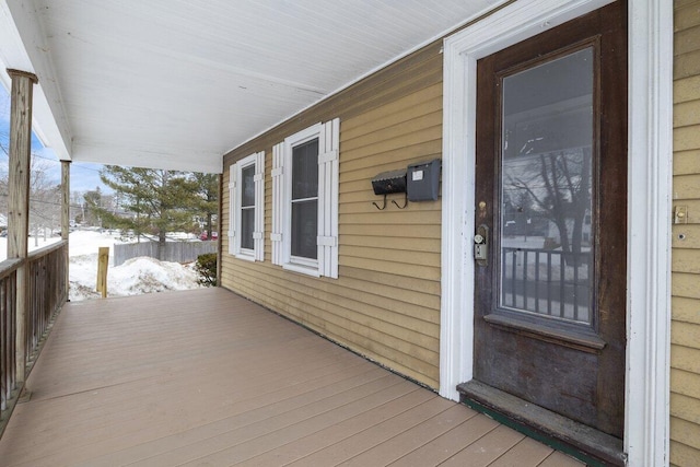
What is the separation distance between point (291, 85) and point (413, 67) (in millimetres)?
1328

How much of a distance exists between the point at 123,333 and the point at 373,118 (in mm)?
3458

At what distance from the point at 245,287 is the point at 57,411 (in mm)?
3445

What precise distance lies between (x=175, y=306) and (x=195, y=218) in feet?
26.4

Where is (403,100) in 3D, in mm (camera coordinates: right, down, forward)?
(417, -1048, 2619)

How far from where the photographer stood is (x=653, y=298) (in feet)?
4.69

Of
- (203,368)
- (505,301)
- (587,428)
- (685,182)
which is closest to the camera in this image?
(685,182)

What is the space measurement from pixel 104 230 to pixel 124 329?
9.51 metres

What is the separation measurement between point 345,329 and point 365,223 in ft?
3.50

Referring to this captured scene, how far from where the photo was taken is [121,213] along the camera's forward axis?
1141 cm

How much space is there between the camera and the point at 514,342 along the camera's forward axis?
2.03 metres

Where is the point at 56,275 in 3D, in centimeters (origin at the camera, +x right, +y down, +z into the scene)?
(-400, 57, 455)

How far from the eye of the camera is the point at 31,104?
2186 millimetres

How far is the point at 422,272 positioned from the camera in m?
2.44

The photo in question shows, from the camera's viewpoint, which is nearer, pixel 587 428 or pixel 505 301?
pixel 587 428

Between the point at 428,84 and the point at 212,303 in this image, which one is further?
the point at 212,303

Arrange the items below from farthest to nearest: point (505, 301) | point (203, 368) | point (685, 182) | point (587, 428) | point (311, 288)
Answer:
point (311, 288), point (203, 368), point (505, 301), point (587, 428), point (685, 182)

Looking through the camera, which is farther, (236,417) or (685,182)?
(236,417)

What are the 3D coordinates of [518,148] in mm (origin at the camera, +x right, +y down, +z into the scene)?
(1026, -518, 2025)

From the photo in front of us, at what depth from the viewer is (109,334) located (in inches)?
141

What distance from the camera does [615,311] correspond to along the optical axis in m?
1.63

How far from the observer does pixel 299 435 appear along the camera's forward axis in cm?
183

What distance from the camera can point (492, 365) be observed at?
2152 millimetres
